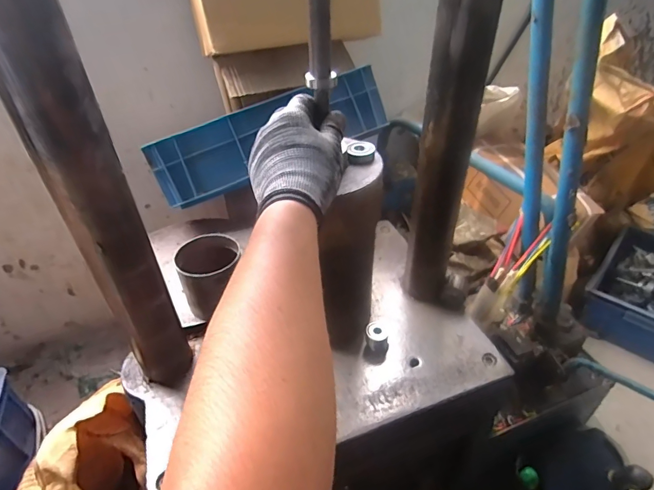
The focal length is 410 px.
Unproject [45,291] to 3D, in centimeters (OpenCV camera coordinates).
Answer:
(-71.1, 11.7, 105.9)

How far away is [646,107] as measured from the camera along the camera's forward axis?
2.866ft

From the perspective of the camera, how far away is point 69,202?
0.374 m

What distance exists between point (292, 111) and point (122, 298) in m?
0.272

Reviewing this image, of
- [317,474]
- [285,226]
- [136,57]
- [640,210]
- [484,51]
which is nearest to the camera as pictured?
[317,474]

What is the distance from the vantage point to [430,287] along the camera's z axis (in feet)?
2.038

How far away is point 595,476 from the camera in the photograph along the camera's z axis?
64.2cm

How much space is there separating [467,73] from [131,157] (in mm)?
788

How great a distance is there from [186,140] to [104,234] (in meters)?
0.356

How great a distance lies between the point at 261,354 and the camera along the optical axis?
21.6 centimetres

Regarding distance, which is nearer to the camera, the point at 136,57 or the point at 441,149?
the point at 441,149

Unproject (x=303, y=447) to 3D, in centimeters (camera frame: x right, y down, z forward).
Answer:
(-1.0, 9.1, 18.5)

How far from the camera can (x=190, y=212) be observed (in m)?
1.112

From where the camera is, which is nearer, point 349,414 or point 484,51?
point 484,51

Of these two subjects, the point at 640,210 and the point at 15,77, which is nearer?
the point at 15,77

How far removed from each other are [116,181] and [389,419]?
398 millimetres

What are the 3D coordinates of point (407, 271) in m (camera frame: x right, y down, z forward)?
(0.128, 0.043, 0.644)

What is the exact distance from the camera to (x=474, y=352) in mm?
564

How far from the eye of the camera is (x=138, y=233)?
433 millimetres

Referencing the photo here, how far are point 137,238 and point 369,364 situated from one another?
32.9 centimetres

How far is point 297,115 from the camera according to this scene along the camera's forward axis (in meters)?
0.387

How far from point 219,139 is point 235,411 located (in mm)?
610

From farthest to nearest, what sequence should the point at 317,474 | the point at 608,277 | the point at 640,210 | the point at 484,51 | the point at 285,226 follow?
the point at 640,210 → the point at 608,277 → the point at 484,51 → the point at 285,226 → the point at 317,474
